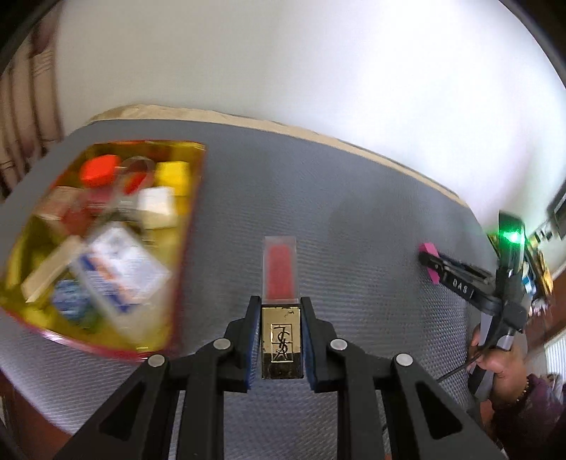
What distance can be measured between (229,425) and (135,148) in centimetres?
30.2

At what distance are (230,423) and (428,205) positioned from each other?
1.596 ft

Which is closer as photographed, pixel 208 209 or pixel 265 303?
pixel 265 303

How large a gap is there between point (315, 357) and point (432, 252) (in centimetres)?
26.3

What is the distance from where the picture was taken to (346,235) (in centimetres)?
25.2

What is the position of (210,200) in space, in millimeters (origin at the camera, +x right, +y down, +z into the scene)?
(-77, -47, 235)

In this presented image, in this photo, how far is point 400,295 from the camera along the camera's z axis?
0.705 feet

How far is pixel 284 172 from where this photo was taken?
303mm

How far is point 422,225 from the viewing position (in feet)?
1.043

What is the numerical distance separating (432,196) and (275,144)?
14.82 inches

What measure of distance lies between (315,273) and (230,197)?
12.9cm

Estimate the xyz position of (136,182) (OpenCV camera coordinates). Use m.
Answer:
(-0.153, -0.065, 0.191)

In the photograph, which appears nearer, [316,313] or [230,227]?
[316,313]

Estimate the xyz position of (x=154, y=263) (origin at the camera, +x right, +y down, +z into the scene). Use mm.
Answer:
(-88, 14, 136)

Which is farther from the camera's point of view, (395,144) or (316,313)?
(395,144)

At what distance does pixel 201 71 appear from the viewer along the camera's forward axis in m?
0.363

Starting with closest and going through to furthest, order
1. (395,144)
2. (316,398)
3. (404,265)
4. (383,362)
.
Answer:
(383,362)
(316,398)
(404,265)
(395,144)

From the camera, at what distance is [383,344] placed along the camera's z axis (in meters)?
0.174

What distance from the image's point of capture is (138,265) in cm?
13.0

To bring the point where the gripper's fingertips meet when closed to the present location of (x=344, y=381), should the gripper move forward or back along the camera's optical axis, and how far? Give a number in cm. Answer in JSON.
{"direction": "back", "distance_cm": 7.2}

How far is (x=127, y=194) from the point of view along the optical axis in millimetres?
177

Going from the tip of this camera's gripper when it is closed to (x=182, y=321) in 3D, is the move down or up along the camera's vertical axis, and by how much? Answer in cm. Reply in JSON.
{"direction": "down", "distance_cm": 2.6}

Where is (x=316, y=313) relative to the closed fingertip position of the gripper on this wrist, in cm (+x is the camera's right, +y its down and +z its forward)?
(3.3, 2.7, 5.2)

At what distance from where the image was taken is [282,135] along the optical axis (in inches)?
15.20

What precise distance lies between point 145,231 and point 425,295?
322 millimetres

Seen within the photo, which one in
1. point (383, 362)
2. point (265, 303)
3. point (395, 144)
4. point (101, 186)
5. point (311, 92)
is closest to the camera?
point (383, 362)

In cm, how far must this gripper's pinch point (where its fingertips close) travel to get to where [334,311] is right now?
8.1
